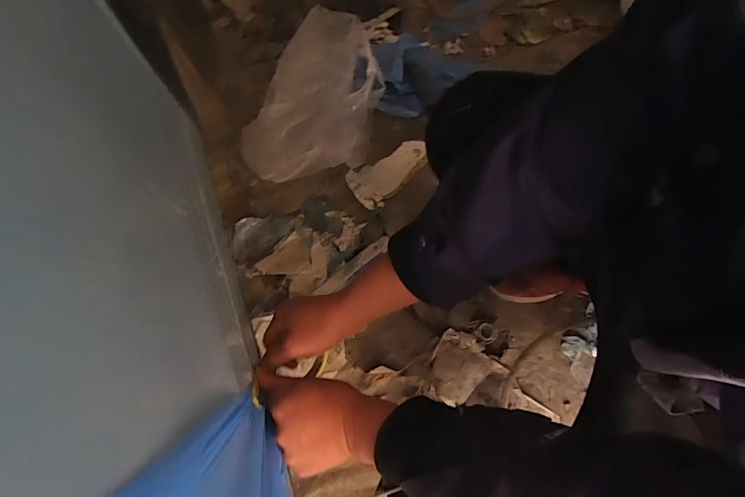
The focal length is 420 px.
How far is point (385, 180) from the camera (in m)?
0.815
